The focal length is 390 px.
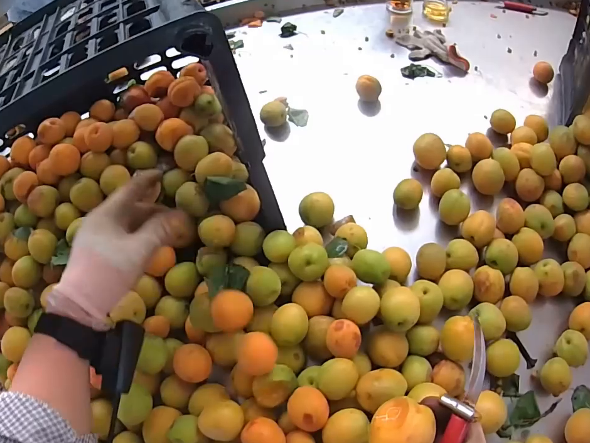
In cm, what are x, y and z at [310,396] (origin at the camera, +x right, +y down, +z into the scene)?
(1.9, 15.8, 33.0)

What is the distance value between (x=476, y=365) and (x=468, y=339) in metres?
0.11

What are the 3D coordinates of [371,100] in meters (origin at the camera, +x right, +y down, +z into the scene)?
(0.136, -0.207, 0.632)

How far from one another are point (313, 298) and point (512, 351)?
24.3cm

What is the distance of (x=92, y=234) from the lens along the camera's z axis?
307 mm

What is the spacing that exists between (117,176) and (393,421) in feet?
1.37

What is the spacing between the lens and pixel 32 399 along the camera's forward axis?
222mm

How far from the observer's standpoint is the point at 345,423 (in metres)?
0.32

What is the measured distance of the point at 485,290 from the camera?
41.2 centimetres

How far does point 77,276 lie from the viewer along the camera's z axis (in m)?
0.29

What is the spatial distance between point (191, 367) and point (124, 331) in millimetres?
102

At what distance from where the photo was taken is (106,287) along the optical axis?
29.5 centimetres

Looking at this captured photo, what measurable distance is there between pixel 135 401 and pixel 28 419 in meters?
0.17

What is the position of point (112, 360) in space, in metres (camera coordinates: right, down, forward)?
(-0.157, 0.119, 0.293)

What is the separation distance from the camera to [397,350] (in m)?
0.39

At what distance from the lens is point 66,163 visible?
440 mm

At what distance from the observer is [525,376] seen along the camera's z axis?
15.09 inches
